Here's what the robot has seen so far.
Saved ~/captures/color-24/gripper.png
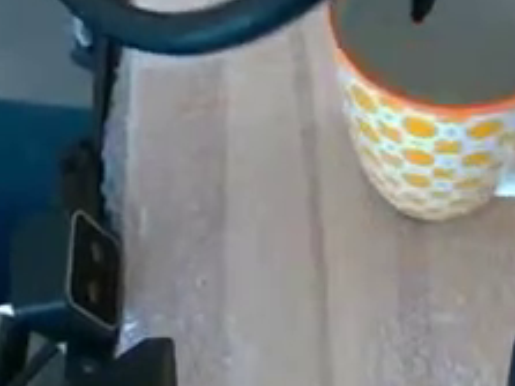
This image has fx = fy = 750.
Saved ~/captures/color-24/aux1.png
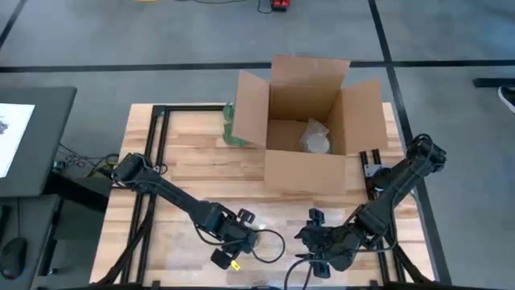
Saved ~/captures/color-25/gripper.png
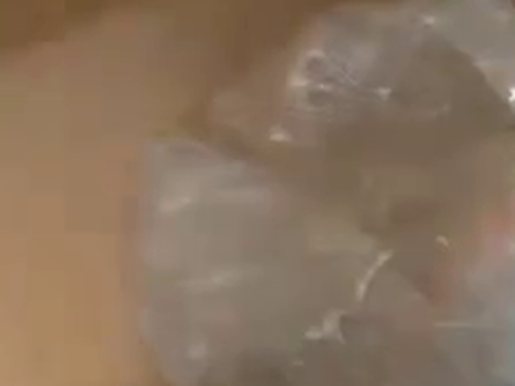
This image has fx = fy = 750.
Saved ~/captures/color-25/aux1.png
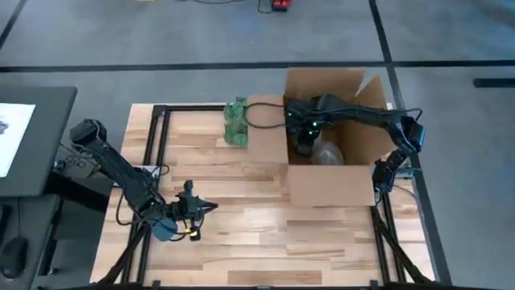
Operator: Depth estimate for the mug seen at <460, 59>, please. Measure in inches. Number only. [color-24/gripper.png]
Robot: 10.5
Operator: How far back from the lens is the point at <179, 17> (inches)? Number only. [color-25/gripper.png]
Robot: 8.8
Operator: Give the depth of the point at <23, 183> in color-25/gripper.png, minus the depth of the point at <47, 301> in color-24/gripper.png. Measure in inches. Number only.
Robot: -2.4
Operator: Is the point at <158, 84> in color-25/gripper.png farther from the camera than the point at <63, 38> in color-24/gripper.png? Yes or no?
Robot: No
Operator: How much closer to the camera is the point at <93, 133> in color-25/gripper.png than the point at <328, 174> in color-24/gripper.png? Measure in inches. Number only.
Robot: 4.6
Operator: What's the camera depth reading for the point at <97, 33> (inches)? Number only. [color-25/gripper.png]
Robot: 8.9
